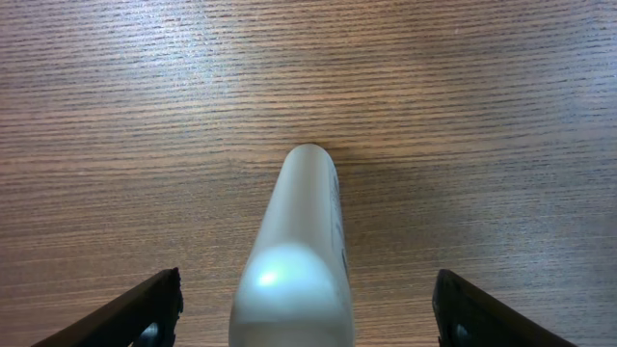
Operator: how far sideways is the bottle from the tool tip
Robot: Estimate: 0.1 inches left.
